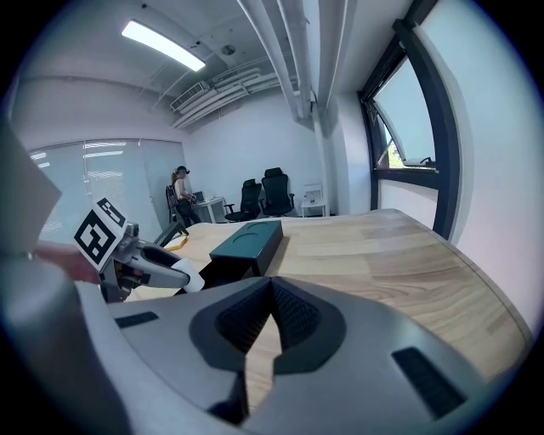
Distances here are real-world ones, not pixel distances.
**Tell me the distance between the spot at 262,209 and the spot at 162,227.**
7.1ft

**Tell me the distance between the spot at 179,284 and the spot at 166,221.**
10.0ft

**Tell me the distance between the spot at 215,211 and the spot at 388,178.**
11.2ft

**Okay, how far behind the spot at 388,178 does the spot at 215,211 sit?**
7.5ft

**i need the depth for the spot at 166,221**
7.6ft

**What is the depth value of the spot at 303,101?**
4.7ft

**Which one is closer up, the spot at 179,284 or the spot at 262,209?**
the spot at 179,284

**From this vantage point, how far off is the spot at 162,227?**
7.3ft

